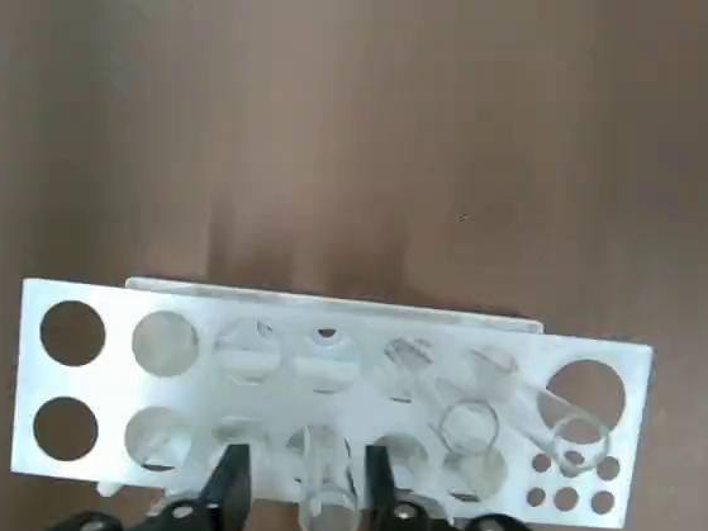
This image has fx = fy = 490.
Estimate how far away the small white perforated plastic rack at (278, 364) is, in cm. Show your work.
Physical size ≈ 22.2 cm
Opposite edges: (19, 369), (637, 434)
Size in pixels = √((637 − 19)² + (434 − 369)²) = 621 px
Distance from the camera = focal length × physical size / size in pixels = 490 × 22.2 / 621 = 17.5 cm
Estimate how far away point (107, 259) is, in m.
0.264
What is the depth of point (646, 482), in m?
0.280
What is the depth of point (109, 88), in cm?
25.6
